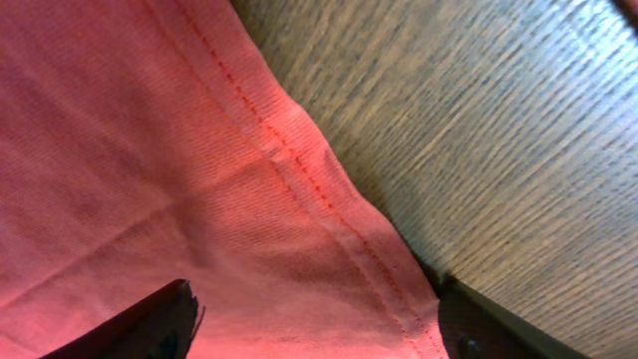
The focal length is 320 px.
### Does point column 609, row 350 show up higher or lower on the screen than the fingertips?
lower

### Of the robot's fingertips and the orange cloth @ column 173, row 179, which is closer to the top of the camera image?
the orange cloth @ column 173, row 179

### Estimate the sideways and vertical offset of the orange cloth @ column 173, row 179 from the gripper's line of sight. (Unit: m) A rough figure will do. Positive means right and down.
[-0.04, -0.04]

